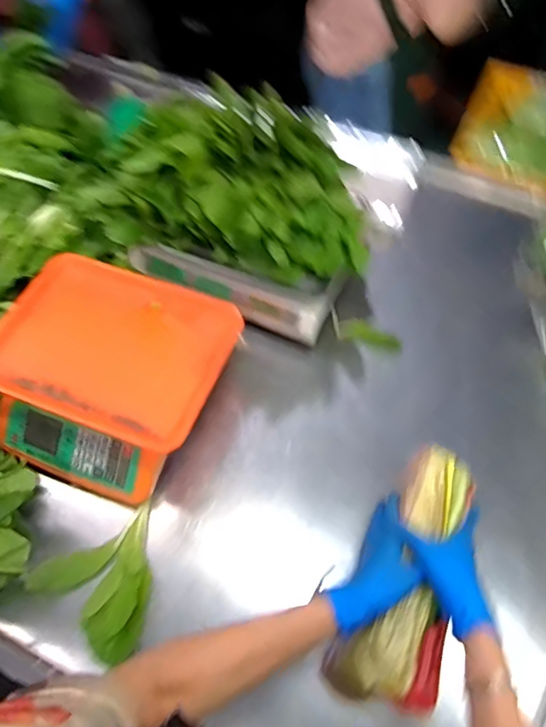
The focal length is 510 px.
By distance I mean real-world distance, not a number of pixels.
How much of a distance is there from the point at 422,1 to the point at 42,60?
0.759 meters

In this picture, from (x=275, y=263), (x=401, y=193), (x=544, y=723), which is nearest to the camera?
(x=544, y=723)

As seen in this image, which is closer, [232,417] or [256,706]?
[256,706]

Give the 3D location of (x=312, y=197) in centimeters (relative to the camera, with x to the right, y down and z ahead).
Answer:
(5.5, -23.3, 70.9)

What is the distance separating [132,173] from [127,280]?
154mm

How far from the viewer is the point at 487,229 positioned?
0.996m

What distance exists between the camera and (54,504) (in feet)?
2.310

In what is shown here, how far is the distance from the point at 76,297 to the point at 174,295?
136mm

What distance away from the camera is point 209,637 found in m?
0.477

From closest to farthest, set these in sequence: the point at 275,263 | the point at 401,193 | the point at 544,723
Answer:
1. the point at 544,723
2. the point at 275,263
3. the point at 401,193

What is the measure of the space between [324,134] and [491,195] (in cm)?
40.0

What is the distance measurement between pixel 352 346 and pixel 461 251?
354 millimetres

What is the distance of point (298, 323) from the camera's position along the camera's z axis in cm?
79.1

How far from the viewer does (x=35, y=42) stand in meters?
0.900

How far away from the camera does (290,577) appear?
65.3 cm

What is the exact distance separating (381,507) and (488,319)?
496 millimetres

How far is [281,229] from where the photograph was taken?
2.332 feet

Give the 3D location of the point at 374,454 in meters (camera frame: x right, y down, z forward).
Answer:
(0.148, 0.134, 0.744)

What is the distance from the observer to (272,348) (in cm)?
82.4

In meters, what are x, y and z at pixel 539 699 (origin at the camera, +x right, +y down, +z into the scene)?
(0.312, 0.394, 0.593)

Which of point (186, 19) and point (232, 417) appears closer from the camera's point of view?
point (232, 417)

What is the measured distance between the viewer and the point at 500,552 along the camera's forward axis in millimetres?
670
